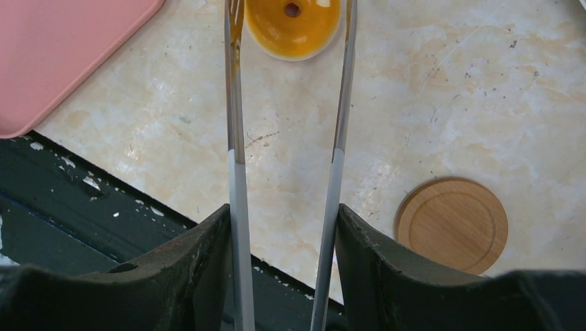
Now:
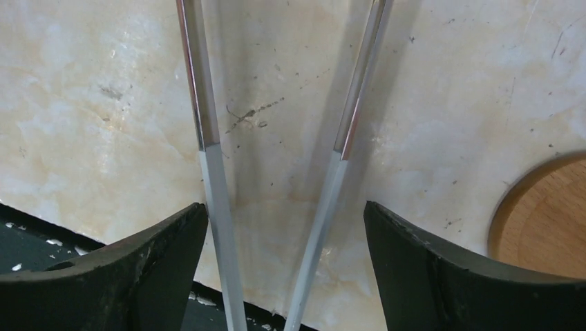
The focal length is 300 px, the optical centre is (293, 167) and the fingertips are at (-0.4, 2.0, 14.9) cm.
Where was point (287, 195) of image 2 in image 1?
[276, 187]
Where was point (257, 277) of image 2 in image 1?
[254, 235]
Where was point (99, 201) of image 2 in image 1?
[168, 180]
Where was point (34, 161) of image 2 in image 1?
[136, 153]
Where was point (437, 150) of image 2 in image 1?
[364, 168]
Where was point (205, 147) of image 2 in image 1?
[236, 162]
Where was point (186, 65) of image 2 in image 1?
[227, 109]
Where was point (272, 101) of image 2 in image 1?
[273, 132]
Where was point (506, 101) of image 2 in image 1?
[405, 144]
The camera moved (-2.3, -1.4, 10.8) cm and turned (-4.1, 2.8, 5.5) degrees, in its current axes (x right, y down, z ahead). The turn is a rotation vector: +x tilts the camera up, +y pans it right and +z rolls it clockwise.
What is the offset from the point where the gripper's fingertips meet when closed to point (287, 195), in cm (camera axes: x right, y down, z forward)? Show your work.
Same point in image 1: (276, 187)
Lens distortion: small
Without the rotation = (276, 187) rotated by (4.1, -2.8, -5.5) degrees = (262, 168)
Parallax in y = 168 - 195 = -27 px
Pixels from centre = 168 - 167 = 1 px
Depth = (focal length * move down - pixels from centre * move ahead) / parallax = (300 * (-1.4) - 1 * 10.8) / (-27) = (-420 - 10.8) / (-27) = -430.8 / (-27) = 16.0 cm
Right of the camera = (x - centre x) * depth / focal length = (287 - 293) * 16.0 / 300 = -0.3 cm
Down from the camera = (y - centre y) * depth / focal length = (195 - 167) * 16.0 / 300 = 1.5 cm
From the fingertips = (right, down, depth) - fingertips = (-0.3, 1.5, 16.0) - (-0.4, 2.0, 14.9) = (0.1, -0.5, 1.1) cm
Between the fingers? maybe
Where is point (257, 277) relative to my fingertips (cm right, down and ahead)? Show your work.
Same point in image 1: (254, 235)
Lens distortion: small
Without the rotation = (254, 235) rotated by (4.1, -2.8, -5.5) degrees = (245, 217)
Parallax in y = 217 - 277 = -60 px
Pixels from centre = 217 - 167 = 50 px
Depth = (focal length * move down - pixels from centre * move ahead) / parallax = (300 * (-1.4) - 50 * 10.8) / (-60) = (-420 - 540) / (-60) = -960 / (-60) = 16.0 cm
Right of the camera = (x - centre x) * depth / focal length = (257 - 293) * 16.0 / 300 = -1.9 cm
Down from the camera = (y - centre y) * depth / focal length = (277 - 167) * 16.0 / 300 = 5.9 cm
From the fingertips = (right, down, depth) - fingertips = (-1.9, 5.9, 16.0) - (-0.4, 2.0, 14.9) = (-1.5, 3.9, 1.1) cm
Between the fingers? no
